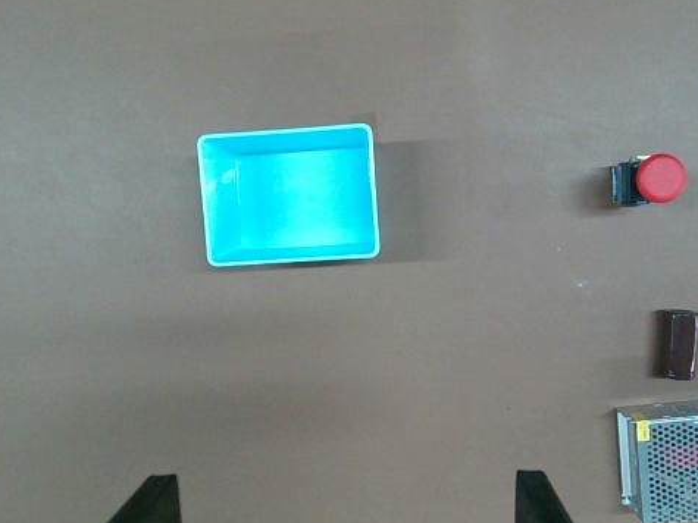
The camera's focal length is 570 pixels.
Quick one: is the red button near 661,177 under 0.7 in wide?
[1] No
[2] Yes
[1]
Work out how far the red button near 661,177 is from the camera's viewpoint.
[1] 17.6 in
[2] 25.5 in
[1]
